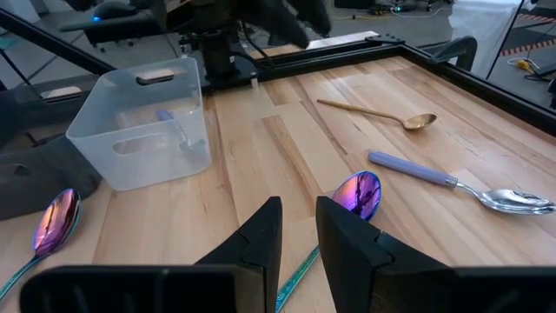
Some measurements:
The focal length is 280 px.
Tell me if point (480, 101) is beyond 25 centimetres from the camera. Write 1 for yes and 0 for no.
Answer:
1
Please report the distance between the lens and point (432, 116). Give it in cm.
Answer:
37.7
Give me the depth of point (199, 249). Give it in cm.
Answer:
26.2
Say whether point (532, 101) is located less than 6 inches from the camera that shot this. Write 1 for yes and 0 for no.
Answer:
0
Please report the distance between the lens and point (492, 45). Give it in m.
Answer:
1.764
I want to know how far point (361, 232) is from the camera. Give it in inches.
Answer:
2.9
